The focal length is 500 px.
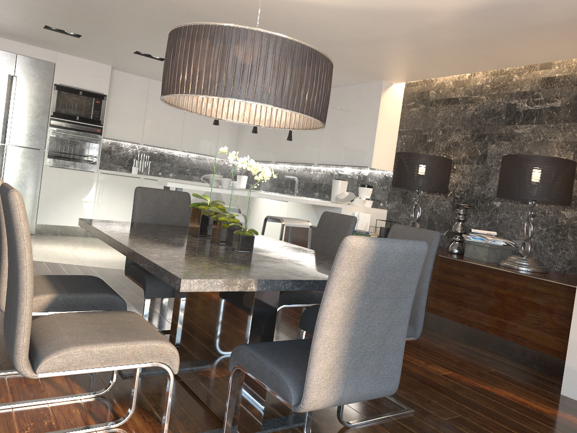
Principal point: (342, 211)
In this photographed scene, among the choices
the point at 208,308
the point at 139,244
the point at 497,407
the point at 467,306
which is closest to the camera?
the point at 139,244

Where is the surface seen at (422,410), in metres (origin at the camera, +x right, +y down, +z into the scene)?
(0.43, 1.07, 2.67)

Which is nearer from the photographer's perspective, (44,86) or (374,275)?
(374,275)

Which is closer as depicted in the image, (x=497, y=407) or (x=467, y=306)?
(x=497, y=407)

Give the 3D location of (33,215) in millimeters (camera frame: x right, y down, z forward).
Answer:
(-4206, 48, 6736)

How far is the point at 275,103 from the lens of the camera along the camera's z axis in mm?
2110

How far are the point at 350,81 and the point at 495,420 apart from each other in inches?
175

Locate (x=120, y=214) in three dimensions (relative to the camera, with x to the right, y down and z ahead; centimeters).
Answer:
(-333, 4, 740)

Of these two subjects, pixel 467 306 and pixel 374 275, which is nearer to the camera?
pixel 374 275

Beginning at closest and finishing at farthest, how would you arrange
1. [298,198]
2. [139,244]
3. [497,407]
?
1. [139,244]
2. [497,407]
3. [298,198]

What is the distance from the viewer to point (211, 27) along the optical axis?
2.06 meters

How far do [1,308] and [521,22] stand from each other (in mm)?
3561

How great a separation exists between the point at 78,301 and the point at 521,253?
11.1ft

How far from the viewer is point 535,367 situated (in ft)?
12.1

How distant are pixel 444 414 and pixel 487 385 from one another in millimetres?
664

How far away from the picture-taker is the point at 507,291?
3.89 m

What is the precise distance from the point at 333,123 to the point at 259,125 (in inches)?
147

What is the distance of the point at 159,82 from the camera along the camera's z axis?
7796mm

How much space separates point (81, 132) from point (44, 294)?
5.63 metres

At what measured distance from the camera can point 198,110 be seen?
2.60 metres

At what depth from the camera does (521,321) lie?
3775 millimetres

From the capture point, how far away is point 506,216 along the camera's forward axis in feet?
15.6

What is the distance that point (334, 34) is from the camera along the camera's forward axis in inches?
174
